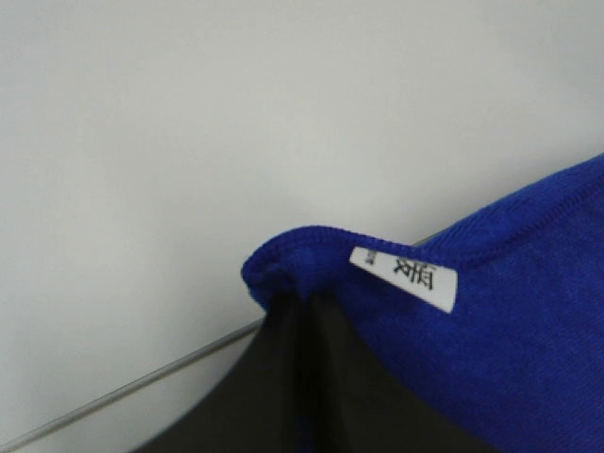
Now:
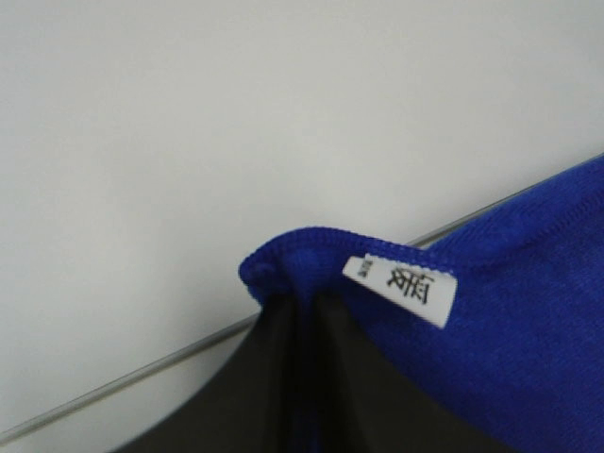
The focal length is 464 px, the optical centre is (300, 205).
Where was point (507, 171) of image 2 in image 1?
[481, 184]
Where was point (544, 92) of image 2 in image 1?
[516, 109]
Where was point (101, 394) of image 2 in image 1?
[111, 399]
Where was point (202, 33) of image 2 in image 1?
[195, 49]
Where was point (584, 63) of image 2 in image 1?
[554, 80]
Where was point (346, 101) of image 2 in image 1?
[333, 117]
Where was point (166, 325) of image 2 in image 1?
[169, 333]
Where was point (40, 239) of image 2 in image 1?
[46, 253]
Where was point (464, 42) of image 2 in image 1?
[443, 59]
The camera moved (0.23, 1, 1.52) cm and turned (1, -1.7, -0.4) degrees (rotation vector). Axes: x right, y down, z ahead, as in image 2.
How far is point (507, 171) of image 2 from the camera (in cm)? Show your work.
Match in image 1: (481, 184)
Lens distortion: small
Without the rotation = (481, 184) rotated by (-1, 1.7, 0.4) degrees = (497, 193)
Disparity in y = 193 - 171 = 22 px
Pixels from centre = 193 - 205 = -12 px
Depth = (focal length * move down - pixels from centre * move ahead) / disparity = (464 * 1 - (-12) * 1.52) / 22 = (464 - (-18.24)) / 22 = 482.24 / 22 = 21.9 cm
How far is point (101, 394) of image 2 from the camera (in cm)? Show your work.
Match in image 1: (111, 399)
Lens distortion: small
Without the rotation = (111, 399) rotated by (-1, 1.7, 0.4) degrees = (124, 405)
Disparity in x = 124 - 101 = 23 px
Pixels from centre = 124 - 300 = -176 px
Depth = (focal length * move right - pixels from centre * move ahead) / disparity = (464 * 0.23 - (-176) * 1.52) / 23 = (106.72 - (-267.52)) / 23 = 374.24 / 23 = 16.3 cm
